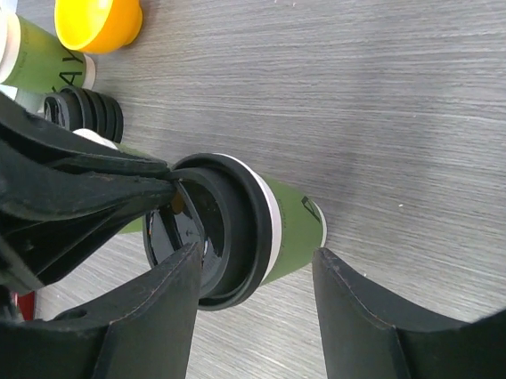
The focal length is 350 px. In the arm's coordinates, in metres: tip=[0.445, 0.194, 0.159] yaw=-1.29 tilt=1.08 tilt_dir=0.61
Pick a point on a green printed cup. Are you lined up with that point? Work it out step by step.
Green printed cup: at (36, 64)
Where the gripper would land if it went straight down: (352, 255)
Gap right in the picture ≈ -0.331 m
Gap up in the picture ≈ 0.211 m
Picture right, in the arm's axes = (cos(yaw), sin(yaw)) = (cos(-1.29), sin(-1.29)) = (0.277, -0.961)
Picture up, in the arm's axes = (-sin(yaw), cos(yaw)) = (0.961, 0.277)
Move = gap right · picture right + gap up · picture up = -0.331 · (0.277, -0.961) + 0.211 · (0.961, 0.277) = (0.111, 0.377) m
New position = tip + move = (0.445, 0.194) + (0.111, 0.377) = (0.556, 0.571) m
Distance to move = √(0.111² + 0.377²) = 0.393 m
Lined up (within 0.02 m)? 0.393 ≥ 0.02, so no
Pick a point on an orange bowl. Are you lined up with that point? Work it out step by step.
Orange bowl: at (119, 15)
Where the gripper would land if it went straight down: (352, 255)
Gap right in the picture ≈ -0.226 m
Gap up in the picture ≈ 0.249 m
Picture right, in the arm's axes = (cos(yaw), sin(yaw)) = (cos(-1.29), sin(-1.29)) = (0.277, -0.961)
Picture up, in the arm's axes = (-sin(yaw), cos(yaw)) = (0.961, 0.277)
Move = gap right · picture right + gap up · picture up = -0.226 · (0.277, -0.961) + 0.249 · (0.961, 0.277) = (0.177, 0.286) m
New position = tip + move = (0.445, 0.194) + (0.177, 0.286) = (0.622, 0.480) m
Distance to move = √(0.177² + 0.286²) = 0.336 m
Lined up (within 0.02 m)? 0.336 ≥ 0.02, so no
